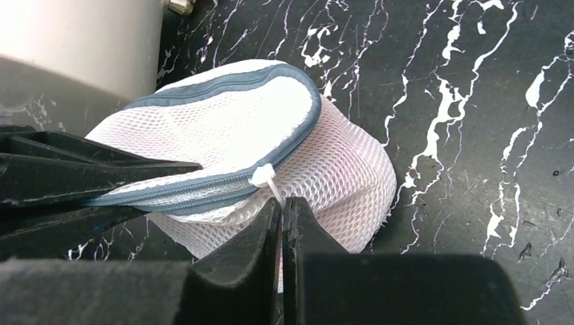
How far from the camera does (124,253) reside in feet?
1.28

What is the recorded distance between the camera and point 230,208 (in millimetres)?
147

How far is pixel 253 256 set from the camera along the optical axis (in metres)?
0.08

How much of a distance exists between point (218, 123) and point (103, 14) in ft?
0.56

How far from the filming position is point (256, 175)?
0.14 metres

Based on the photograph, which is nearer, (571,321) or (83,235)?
(83,235)

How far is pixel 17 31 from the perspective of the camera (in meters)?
0.23

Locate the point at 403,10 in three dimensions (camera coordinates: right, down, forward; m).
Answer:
(0.100, -0.131, 0.294)

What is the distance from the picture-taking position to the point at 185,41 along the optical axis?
0.41m

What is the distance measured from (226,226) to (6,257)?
0.08 metres

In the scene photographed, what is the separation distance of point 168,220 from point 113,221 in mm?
27

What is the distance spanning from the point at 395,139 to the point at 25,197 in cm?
23.7

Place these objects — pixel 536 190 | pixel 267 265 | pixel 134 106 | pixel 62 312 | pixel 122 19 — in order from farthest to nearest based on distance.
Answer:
pixel 122 19
pixel 536 190
pixel 134 106
pixel 267 265
pixel 62 312

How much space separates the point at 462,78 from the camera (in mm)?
261

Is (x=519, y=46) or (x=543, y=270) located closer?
(x=543, y=270)

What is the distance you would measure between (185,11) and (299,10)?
14.2 cm

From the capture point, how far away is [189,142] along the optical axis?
0.18m

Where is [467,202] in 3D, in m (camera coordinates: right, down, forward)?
(0.130, 0.029, 0.244)

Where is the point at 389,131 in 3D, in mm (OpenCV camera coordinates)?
(84, -26, 280)

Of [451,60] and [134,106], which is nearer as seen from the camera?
[134,106]

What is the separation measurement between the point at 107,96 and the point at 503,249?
316 millimetres

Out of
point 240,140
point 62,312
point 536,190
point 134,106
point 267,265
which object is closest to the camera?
point 62,312

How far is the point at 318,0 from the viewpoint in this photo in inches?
13.19
